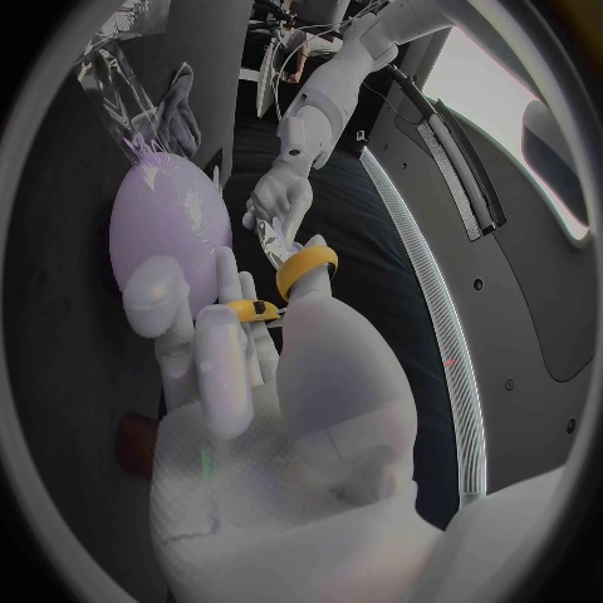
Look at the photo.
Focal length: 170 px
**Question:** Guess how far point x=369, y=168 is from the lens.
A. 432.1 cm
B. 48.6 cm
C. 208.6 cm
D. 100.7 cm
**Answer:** C.

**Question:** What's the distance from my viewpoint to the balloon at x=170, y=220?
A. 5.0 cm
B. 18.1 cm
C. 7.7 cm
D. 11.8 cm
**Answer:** D.

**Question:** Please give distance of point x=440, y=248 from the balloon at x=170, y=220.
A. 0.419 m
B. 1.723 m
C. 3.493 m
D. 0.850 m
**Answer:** B.

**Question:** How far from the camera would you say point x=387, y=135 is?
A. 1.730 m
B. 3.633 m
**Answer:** A.

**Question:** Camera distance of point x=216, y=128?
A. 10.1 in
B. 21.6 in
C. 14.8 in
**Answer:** C.

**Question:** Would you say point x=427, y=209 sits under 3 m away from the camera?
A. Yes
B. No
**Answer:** A.

